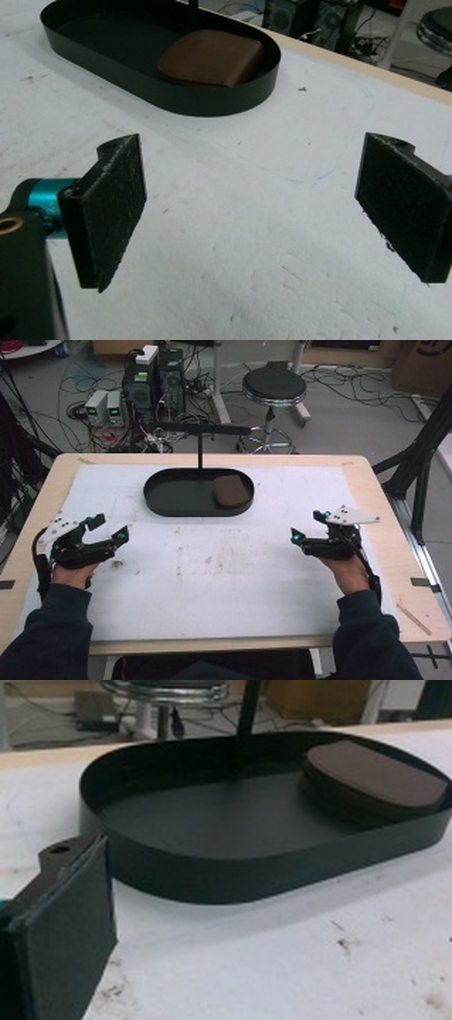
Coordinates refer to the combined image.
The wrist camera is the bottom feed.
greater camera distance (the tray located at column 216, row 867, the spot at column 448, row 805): the spot at column 448, row 805
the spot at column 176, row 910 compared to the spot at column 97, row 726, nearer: the spot at column 176, row 910
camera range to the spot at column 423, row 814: 35.4 cm
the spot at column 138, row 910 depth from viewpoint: 25.3 cm
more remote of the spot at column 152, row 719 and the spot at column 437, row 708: the spot at column 152, row 719
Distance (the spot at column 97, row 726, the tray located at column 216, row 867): 205.4 cm
